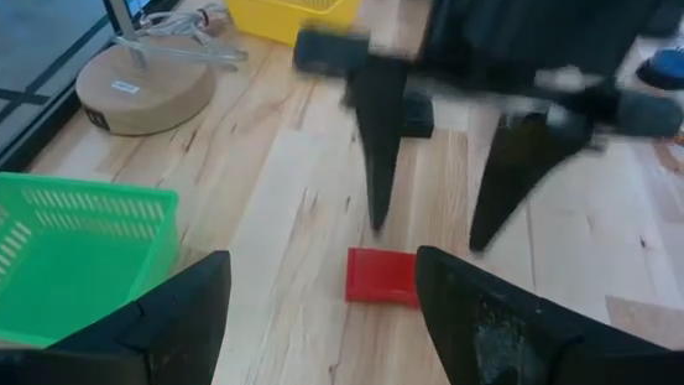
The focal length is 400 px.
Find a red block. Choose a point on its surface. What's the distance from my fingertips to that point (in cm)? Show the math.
Where the fingertips would meet: at (328, 264), depth ≈ 11.0 cm
Red block: at (380, 270), depth ≈ 27.3 cm
Ahead = object depth - fingertip depth = 27.3 - 11.0 = 16.3 cm
Right of the fingertips ≈ 5.1 cm
Down from the fingertips ≈ 3.3 cm
Straight-line distance = sqrt(ahead^2 + right^2 + down^2) = sqrt(16.3^2 + 5.1^2 + 3.3^2) = 17.4 cm
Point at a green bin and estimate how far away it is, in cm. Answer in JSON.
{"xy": [56, 246], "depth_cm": 32.0}
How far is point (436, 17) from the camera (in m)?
0.189
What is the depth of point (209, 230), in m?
0.323
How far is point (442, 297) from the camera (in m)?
0.091
